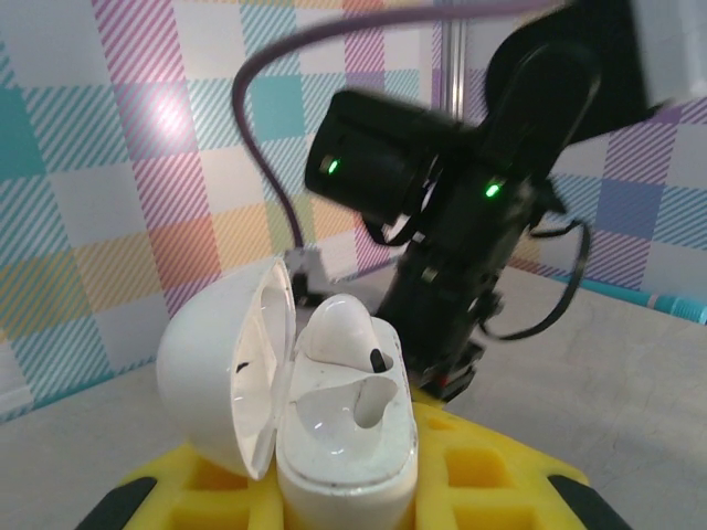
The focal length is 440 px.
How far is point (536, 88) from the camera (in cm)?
18.1
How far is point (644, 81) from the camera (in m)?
0.179
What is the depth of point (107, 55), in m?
0.487
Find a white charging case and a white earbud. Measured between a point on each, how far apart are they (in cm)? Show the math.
White charging case: at (244, 391), depth ≈ 6.4 cm
White earbud: at (339, 336), depth ≈ 7.8 cm
Gap across the image ≈ 1.5 cm
Depth gap = 7.8 - 6.4 = 1.4 cm
Straight-line distance = sqrt(gap across the image^2 + depth gap^2) = sqrt(1.5^2 + 1.4^2) = 2.1 cm
